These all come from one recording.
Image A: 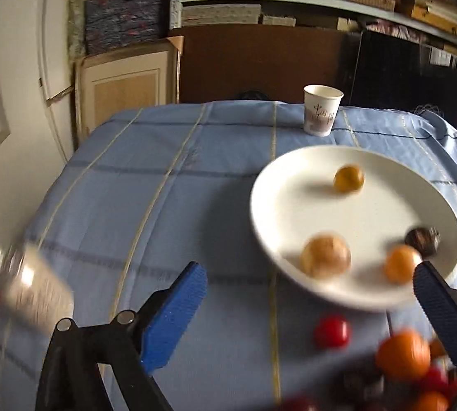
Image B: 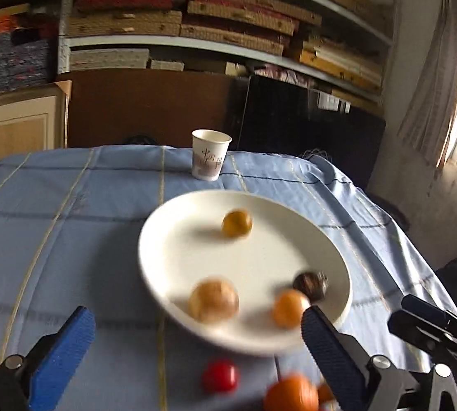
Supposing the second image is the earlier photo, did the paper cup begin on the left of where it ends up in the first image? Yes.
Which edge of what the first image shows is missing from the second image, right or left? Left.
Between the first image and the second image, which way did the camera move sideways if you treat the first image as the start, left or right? Right.
